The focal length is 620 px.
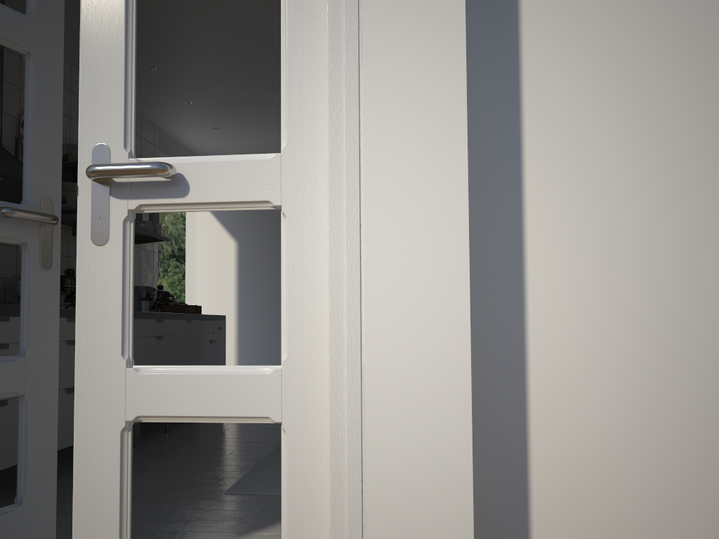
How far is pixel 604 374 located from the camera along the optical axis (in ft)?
4.40

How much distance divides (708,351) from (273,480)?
2157 mm

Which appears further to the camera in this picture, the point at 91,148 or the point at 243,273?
the point at 243,273

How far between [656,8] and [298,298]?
101 centimetres

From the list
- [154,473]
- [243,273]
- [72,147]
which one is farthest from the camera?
[243,273]

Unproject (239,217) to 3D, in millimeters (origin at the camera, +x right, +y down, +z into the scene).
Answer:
(-1285, -810, 6637)

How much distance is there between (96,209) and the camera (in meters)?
1.31

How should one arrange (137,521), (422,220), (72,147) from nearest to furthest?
(422,220) < (137,521) < (72,147)

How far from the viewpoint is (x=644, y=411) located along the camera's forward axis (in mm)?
1327

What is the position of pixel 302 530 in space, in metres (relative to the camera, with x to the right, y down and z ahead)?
(-0.11, 0.47, 1.24)

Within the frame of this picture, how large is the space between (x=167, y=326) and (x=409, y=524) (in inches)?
135

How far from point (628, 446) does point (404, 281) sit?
62 centimetres

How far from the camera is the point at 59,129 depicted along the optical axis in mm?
1927

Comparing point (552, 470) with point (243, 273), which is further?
point (243, 273)

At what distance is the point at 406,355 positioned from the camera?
118cm

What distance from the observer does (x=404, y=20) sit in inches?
47.6

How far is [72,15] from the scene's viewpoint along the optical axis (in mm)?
3659

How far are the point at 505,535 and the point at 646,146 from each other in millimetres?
898

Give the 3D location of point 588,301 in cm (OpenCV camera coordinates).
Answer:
(50, 2, 135)

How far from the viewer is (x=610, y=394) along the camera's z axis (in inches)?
52.6

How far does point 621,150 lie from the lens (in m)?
1.36

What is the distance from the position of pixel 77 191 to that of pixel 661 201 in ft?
4.13

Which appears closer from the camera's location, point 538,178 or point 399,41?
point 399,41
